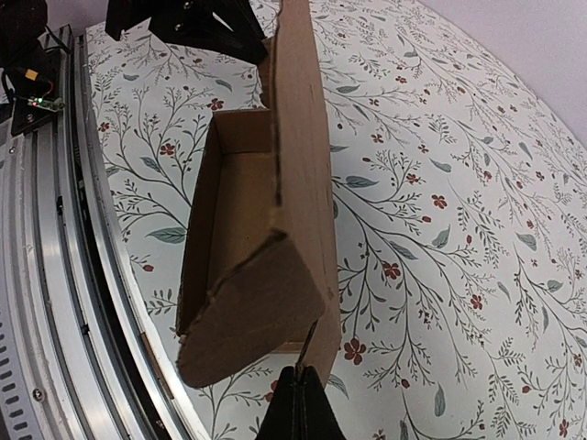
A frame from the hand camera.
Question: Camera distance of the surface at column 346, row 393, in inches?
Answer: 7.7 in from the camera.

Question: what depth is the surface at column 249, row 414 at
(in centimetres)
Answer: Around 18.3 cm.

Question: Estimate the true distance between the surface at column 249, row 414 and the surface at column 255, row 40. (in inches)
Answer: The distance is about 9.9 in.

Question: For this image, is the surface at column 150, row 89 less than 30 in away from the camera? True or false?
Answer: true

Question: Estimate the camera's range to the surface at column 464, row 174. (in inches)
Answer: Estimated at 12.3 in.

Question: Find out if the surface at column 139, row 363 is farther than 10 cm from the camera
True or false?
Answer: true

